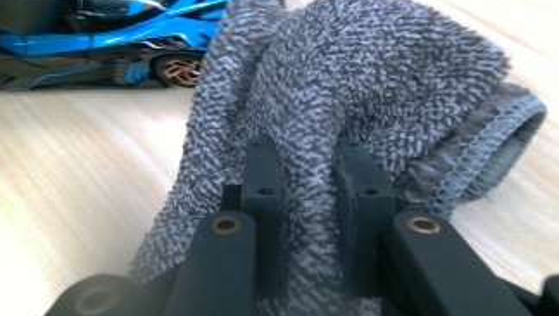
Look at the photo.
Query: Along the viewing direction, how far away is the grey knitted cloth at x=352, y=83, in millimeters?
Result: 83 millimeters from the camera.
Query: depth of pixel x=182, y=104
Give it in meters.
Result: It's 0.137 meters away.
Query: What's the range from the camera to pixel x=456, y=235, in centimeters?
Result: Close to 6.6 centimeters.
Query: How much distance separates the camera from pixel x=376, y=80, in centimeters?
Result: Depth: 8.3 centimeters.
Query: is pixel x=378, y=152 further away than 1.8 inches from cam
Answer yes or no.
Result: yes
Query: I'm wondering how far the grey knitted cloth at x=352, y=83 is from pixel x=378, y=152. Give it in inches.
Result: Roughly 0.6 inches in a straight line.
